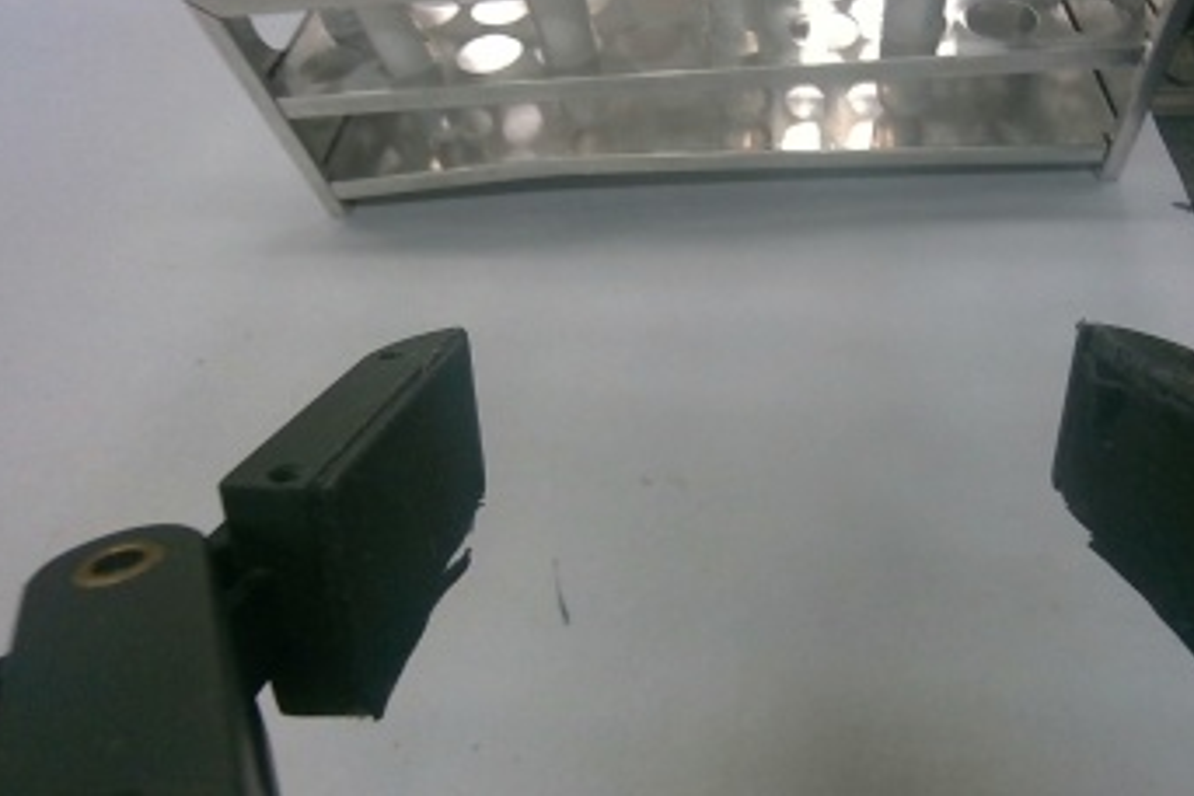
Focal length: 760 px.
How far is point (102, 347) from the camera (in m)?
0.219
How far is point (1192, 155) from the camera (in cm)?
128.9
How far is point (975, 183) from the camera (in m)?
0.223
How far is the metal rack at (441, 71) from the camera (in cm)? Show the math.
Real size ≈ 24.2 cm
Edges: (246, 85), (1153, 85)
Apparent size = 1153 - 246 = 907 px
Distance = focal length × real size / apparent size = 760 × 24.2 / 907 = 20.3 cm
